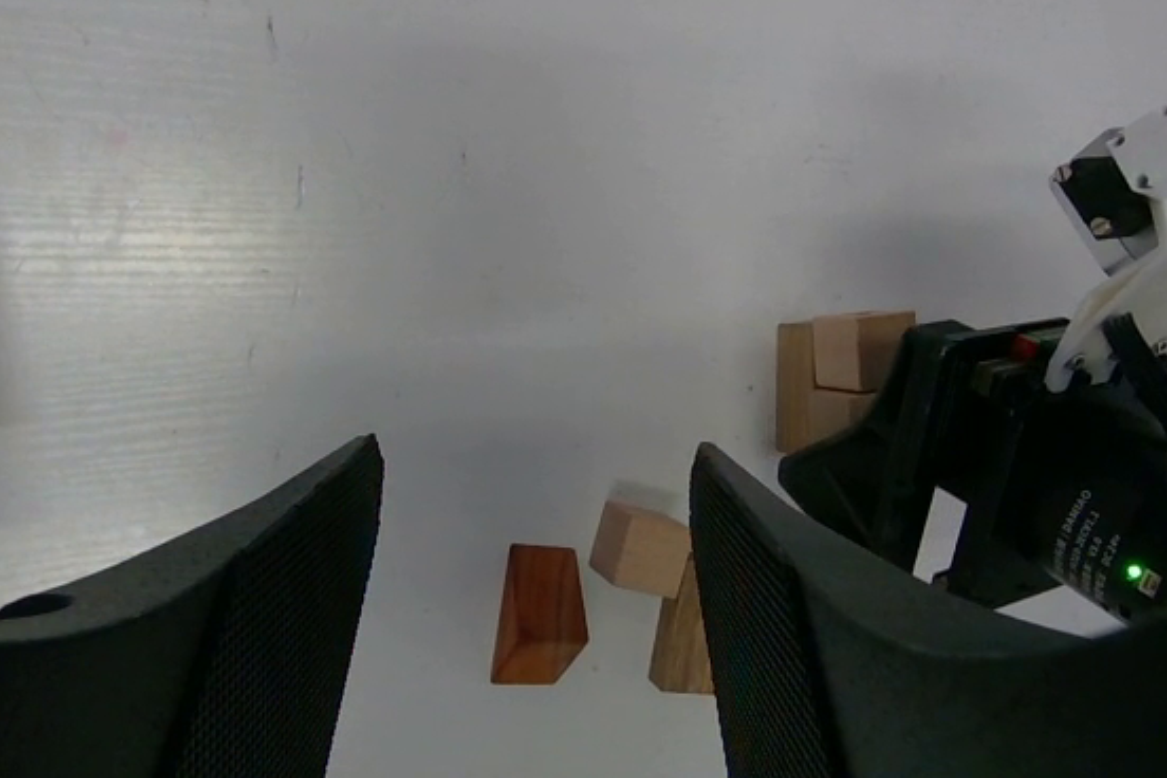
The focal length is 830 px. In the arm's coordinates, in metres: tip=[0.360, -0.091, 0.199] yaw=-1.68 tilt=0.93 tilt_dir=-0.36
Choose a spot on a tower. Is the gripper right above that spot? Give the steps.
Tower: at (842, 381)
Going straight down, the gripper lands at: (398, 398)
Error right in the image: about 0.174 m
Error up in the image: about 0.010 m
Image right, in the arm's axes = (cos(yaw), sin(yaw)) = (cos(-1.68), sin(-1.68)) = (-0.109, -0.994)
Image up, in the arm's axes = (-sin(yaw), cos(yaw)) = (0.994, -0.109)
Move = error right * image right + error up * image up = 0.174 * (-0.109, -0.994) + 0.010 * (0.994, -0.109) = (-0.009, -0.174) m
Target = tip + move = (0.360, -0.091) + (-0.009, -0.174) = (0.351, -0.265) m
Distance to move = sqrt((-0.009)^2 + (-0.174)^2) = 0.174 m
Lined up (within 0.02 m)? 0.174 >= 0.02, so no
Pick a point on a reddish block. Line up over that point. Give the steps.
Reddish block: at (540, 614)
Going straight down, the gripper lands at: (398, 398)
Error right in the image: about 0.055 m
Error up in the image: about -0.085 m
Image right, in the arm's axes = (cos(yaw), sin(yaw)) = (cos(-1.68), sin(-1.68)) = (-0.109, -0.994)
Image up, in the arm's axes = (-sin(yaw), cos(yaw)) = (0.994, -0.109)
Move = error right * image right + error up * image up = 0.055 * (-0.109, -0.994) + (-0.085) * (0.994, -0.109) = (-0.090, -0.045) m
Target = tip + move = (0.360, -0.091) + (-0.090, -0.045) = (0.270, -0.136) m
Distance to move = sqrt((-0.090)^2 + (-0.045)^2) = 0.101 m
Already lined up (within 0.02 m)? 0.101 >= 0.02, so no
